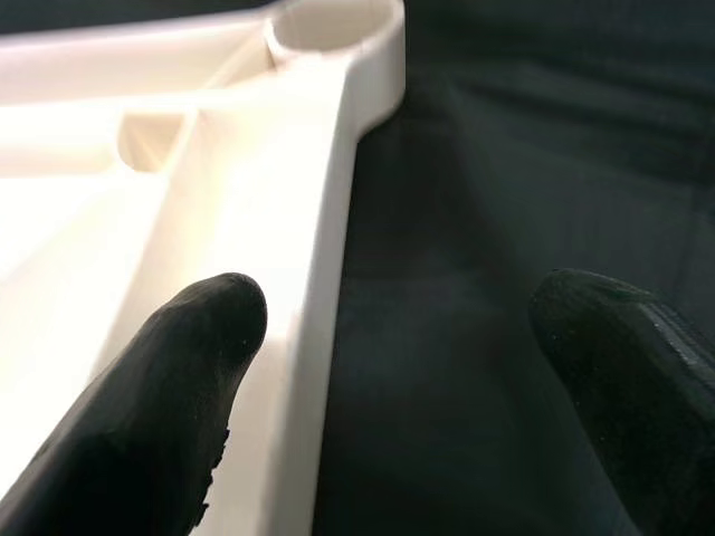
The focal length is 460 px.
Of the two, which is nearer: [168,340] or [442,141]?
[168,340]

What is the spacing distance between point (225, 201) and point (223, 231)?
0.018 meters

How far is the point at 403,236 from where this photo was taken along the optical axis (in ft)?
0.649

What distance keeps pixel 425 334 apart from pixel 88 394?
0.118 metres

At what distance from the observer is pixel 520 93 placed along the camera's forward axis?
258 mm

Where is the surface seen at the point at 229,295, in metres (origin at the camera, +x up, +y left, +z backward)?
(-0.006, 0.026, -0.089)

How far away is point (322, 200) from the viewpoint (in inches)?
6.36

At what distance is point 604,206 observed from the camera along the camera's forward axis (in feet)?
0.666

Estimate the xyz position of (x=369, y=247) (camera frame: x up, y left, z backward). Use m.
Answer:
(0.008, -0.003, -0.195)

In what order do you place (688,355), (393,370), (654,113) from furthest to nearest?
(654,113), (393,370), (688,355)

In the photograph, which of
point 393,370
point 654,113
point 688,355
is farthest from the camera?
point 654,113

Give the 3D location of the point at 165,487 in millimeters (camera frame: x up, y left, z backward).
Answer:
(-30, 26, -61)

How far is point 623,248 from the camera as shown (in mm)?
188

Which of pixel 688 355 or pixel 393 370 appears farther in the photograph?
pixel 393 370

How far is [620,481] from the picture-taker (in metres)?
0.072

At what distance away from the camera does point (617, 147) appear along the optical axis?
0.740 feet

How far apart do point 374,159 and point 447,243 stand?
6.7 cm

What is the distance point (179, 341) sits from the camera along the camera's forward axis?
0.070m

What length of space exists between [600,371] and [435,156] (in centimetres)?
17.2

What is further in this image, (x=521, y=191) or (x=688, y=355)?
(x=521, y=191)

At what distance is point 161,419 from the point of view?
6.0 cm

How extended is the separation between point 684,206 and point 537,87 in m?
0.106

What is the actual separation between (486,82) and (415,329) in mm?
174
